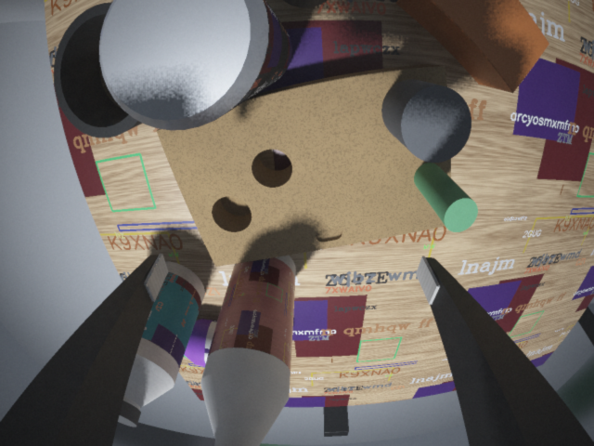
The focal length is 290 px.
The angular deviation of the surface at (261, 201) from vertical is 90°.
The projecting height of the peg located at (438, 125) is 0.04 m.
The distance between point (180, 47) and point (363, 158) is 0.14 m.
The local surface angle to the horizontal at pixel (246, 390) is 66°.
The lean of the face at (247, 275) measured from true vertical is 0°.
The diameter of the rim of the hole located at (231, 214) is 0.03 m.
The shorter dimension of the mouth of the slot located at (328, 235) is 0.01 m.
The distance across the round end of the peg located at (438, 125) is 0.04 m.
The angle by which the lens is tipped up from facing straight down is 32°.
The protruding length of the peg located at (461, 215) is 0.05 m.
